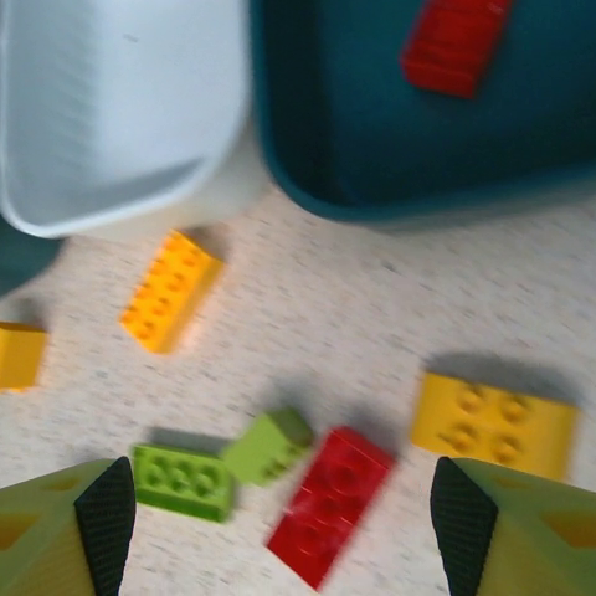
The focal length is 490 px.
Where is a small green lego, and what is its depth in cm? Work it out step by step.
Position in the image: (279, 435)
Endpoints: (238, 477), (301, 416)
Apparent size = sqrt((301 - 238)^2 + (477 - 416)^2) = 88 px
Actual size ≈ 4.2 cm
Depth = focal length * actual size / apparent size = 490 * 4.2 / 88 = 23.4 cm
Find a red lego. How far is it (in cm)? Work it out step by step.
Position in the image: (345, 474)
Endpoints: (290, 567), (367, 439)
Apparent size = sqrt((367 - 290)^2 + (567 - 439)^2) = 149 px
Actual size ≈ 6.6 cm
Depth = focal length * actual size / apparent size = 490 * 6.6 / 149 = 21.7 cm
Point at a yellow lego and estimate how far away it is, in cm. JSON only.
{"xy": [517, 431], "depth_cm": 18.5}
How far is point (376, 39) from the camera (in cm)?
25.0
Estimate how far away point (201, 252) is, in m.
0.261
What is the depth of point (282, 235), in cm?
26.2
